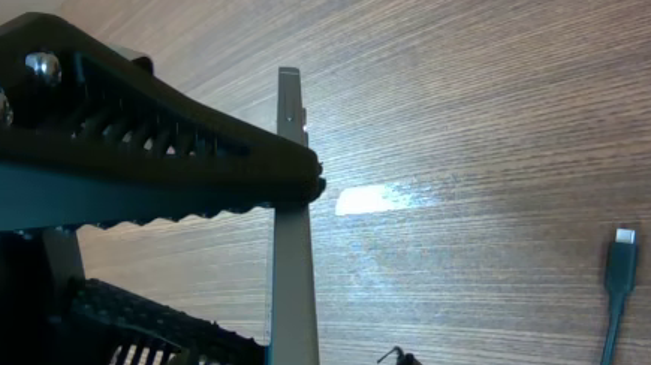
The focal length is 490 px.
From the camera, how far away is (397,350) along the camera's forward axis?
1.010ft

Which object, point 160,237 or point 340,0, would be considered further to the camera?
point 160,237

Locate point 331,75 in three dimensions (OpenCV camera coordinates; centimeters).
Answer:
(0.4, -8.1, 37.5)

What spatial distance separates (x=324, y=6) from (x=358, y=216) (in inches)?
6.76

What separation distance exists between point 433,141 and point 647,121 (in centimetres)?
11.2

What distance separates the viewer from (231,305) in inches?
16.11

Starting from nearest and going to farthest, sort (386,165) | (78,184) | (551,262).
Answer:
(78,184)
(551,262)
(386,165)

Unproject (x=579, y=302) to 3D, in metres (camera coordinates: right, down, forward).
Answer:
(0.129, 0.061, 0.251)

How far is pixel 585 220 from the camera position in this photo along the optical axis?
0.836 ft

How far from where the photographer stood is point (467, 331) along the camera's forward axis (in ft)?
0.929

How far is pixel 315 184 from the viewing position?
0.103 m

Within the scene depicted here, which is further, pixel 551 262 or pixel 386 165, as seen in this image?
pixel 386 165

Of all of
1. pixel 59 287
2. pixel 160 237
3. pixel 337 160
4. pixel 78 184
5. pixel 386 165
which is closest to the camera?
pixel 78 184

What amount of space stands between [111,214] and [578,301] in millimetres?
242

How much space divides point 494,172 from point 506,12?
0.315ft

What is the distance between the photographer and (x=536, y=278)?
10.43 inches

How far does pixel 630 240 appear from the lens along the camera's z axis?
240 millimetres

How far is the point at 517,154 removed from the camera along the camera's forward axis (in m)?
0.281

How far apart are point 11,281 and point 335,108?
0.876 ft

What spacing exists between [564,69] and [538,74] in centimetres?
1.4

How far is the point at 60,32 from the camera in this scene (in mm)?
107

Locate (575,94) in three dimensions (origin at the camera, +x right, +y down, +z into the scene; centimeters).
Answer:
(13.2, -4.6, 26.7)

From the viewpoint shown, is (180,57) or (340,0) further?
(180,57)
